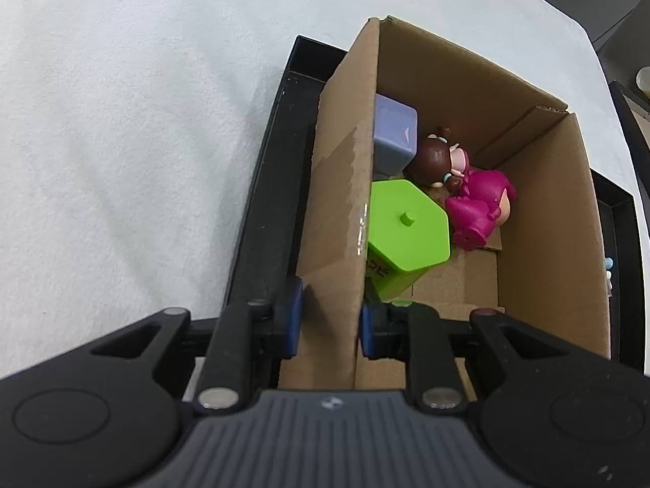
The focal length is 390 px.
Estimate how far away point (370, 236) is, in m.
0.174
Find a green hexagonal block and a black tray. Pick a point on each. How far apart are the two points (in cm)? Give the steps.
Green hexagonal block: pixel (407, 232), depth ≈ 18.4 cm
Black tray: pixel (268, 181), depth ≈ 23.0 cm
Gap in the image plane ≈ 7.9 cm
Depth gap = 23.0 - 18.4 = 4.6 cm
Total distance = √(gap in the image plane² + depth gap²) = √(7.9² + 4.6²) = 9.1 cm
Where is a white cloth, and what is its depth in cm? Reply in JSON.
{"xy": [78, 84], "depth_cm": 20.9}
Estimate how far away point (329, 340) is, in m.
0.126
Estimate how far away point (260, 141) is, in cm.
24.0
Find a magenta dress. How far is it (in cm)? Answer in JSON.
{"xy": [464, 186], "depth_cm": 24.5}
